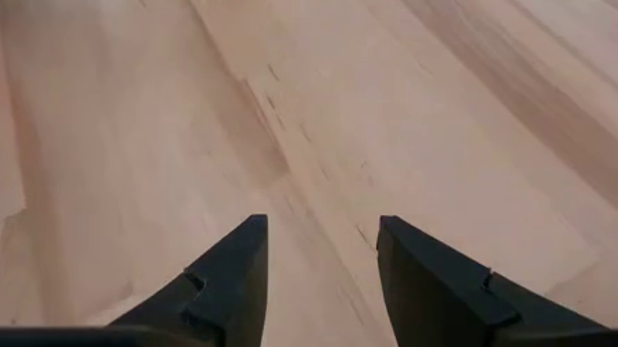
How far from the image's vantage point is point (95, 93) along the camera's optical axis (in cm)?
28.0

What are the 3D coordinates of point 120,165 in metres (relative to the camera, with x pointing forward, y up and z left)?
(0.249, 0.004, 0.107)

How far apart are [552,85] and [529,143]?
0.04 meters

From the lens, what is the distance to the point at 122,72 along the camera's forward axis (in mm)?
285

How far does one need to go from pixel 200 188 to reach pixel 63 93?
12.9 cm

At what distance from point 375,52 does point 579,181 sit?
0.12 meters

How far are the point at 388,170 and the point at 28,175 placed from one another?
0.21 m

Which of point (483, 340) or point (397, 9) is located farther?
point (397, 9)

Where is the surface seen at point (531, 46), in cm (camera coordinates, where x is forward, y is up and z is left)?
(24.8, 6.9, -12.0)

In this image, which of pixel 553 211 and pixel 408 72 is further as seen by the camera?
pixel 408 72

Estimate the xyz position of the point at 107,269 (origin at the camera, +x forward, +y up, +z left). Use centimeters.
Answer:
(22.0, -4.8, 10.0)

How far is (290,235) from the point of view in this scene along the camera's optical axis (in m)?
0.21

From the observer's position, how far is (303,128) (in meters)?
0.24

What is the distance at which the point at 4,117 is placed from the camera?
0.923 feet

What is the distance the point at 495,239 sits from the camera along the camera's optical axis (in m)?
0.20

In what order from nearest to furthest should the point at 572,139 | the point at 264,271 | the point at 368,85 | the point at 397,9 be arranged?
the point at 264,271 → the point at 572,139 → the point at 368,85 → the point at 397,9

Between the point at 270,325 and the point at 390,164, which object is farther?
the point at 390,164

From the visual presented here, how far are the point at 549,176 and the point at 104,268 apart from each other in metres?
0.22

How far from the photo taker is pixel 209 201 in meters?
0.23

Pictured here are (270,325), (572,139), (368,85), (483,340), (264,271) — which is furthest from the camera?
(368,85)

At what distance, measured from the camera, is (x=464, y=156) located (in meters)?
0.22

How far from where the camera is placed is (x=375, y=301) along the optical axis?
0.20 meters
